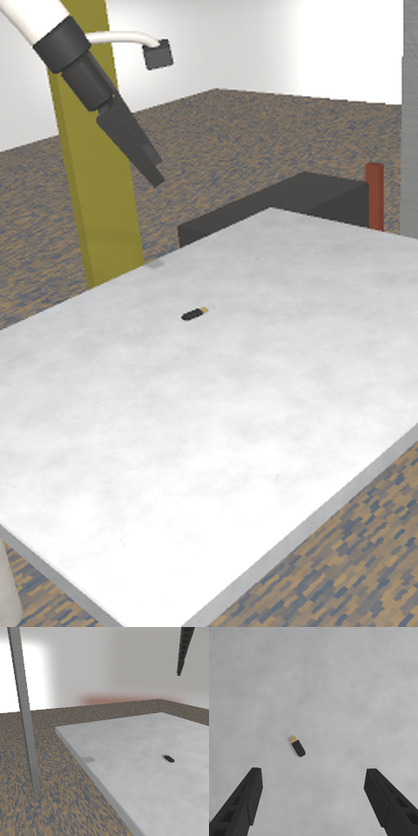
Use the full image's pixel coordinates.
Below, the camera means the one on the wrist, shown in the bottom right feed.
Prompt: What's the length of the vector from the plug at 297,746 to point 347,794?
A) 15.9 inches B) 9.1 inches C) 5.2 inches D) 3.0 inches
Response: C

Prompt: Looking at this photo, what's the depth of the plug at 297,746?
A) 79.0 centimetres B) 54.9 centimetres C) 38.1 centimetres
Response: C

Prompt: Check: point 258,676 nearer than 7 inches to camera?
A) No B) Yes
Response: A

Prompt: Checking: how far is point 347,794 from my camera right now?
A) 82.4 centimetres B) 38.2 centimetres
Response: B

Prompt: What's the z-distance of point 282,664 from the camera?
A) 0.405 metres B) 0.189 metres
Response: A

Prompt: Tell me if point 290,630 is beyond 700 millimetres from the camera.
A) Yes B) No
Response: B

